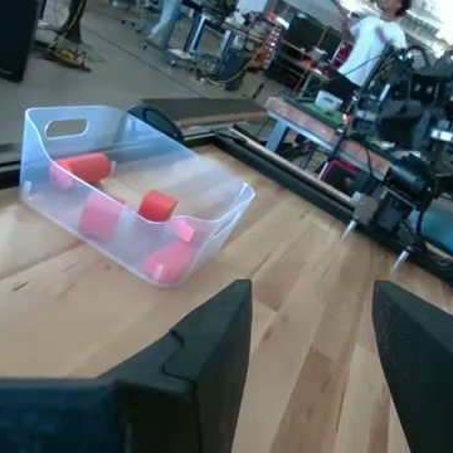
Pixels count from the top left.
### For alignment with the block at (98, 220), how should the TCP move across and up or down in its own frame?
In the gripper frame, pointing the fingers straight at the block at (98, 220) calls for a shift of 169 mm to the left and 56 mm down.

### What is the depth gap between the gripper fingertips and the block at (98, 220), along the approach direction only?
The forward distance from the fingertips along the approach axis to the block at (98, 220) is 235 mm.

